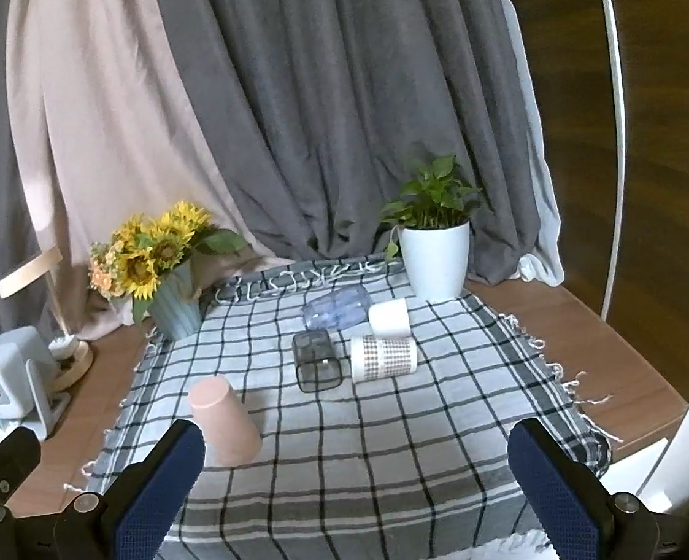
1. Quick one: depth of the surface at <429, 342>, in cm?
Its depth is about 60.5 centimetres.
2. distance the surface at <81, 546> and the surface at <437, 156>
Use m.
Best guess: 0.772 metres.
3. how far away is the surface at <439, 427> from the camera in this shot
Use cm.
It's 43.8 centimetres away.
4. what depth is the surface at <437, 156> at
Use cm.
Close to 71.7 centimetres.
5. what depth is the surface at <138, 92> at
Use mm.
About 637 millimetres.
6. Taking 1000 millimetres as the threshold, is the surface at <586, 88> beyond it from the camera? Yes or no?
No.
